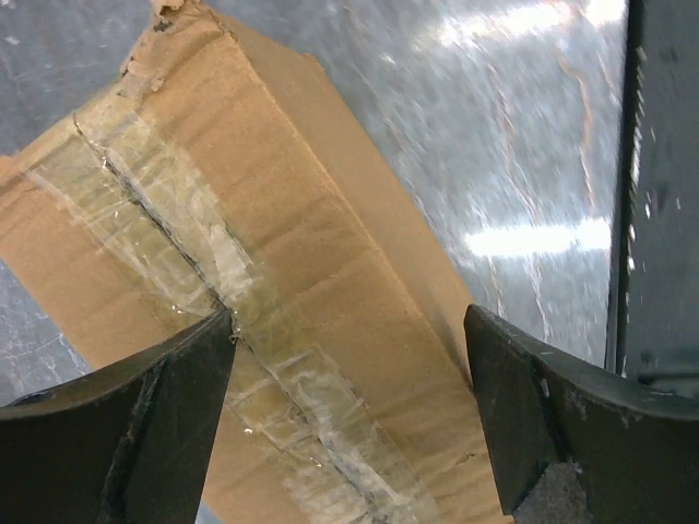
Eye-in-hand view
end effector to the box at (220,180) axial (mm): 21
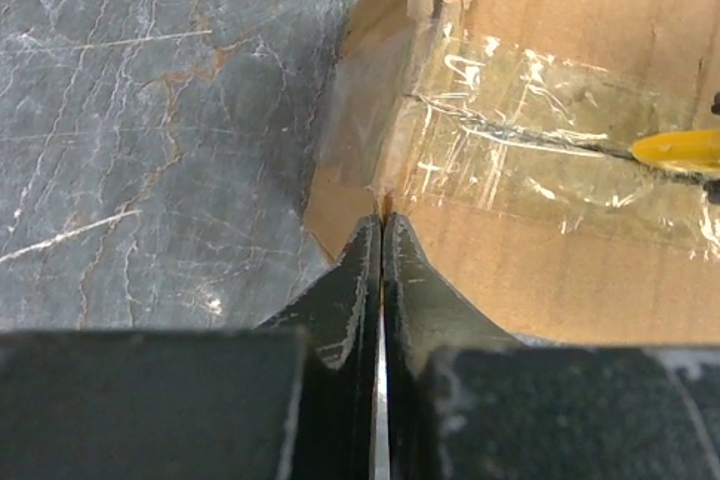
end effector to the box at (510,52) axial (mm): 42
